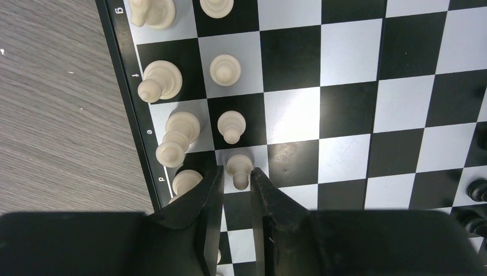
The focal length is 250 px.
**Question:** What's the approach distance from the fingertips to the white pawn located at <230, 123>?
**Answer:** I'd say 1.4 centimeters.

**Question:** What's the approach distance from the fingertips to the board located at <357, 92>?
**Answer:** I'd say 2.8 centimeters.

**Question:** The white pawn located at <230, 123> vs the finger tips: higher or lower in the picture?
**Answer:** The white pawn located at <230, 123> is higher in the picture.

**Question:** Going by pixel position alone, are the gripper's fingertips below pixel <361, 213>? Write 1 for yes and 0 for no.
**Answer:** 0.

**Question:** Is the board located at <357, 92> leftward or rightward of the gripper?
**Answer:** The answer is right.

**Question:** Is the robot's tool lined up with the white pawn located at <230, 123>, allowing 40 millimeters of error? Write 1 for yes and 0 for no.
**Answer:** 1

